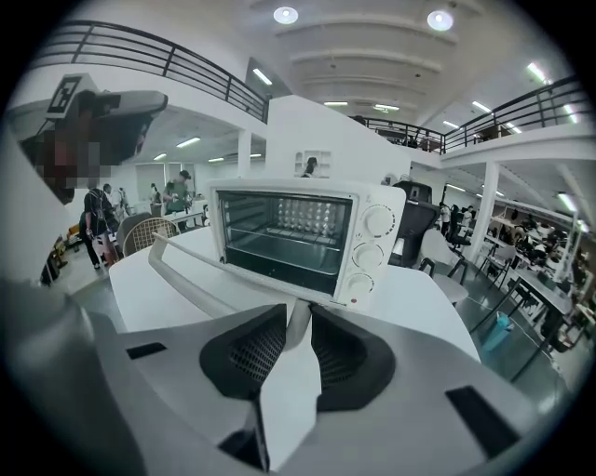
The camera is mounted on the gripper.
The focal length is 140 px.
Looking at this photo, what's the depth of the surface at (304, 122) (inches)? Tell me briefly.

From the lens, the surface at (304, 122) is about 113.7 in away.

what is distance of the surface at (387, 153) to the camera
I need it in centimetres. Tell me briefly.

In this image, the depth of the surface at (387, 153) is roughly 279.5 cm.

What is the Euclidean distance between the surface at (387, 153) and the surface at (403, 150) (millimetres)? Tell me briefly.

The surface at (387, 153) and the surface at (403, 150) sit about 1104 mm from each other.

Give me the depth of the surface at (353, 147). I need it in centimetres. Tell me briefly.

The distance between the lens and the surface at (353, 147) is 291.2 cm.

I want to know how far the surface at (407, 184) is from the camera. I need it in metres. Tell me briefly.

From the viewpoint of this photo, the surface at (407, 184) is 0.945 m away.

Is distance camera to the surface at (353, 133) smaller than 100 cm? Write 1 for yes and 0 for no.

0

